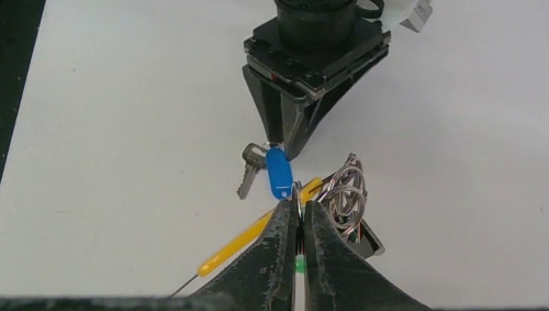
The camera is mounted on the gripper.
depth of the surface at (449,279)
I'd estimate 42.7 cm.
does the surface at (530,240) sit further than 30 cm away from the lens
yep
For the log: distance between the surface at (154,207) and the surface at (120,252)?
Just about 4.1 cm.
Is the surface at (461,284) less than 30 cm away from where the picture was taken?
nope
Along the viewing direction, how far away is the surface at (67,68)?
Roughly 38.6 cm from the viewpoint.
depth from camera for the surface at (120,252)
Somewhere near 33.9 cm.
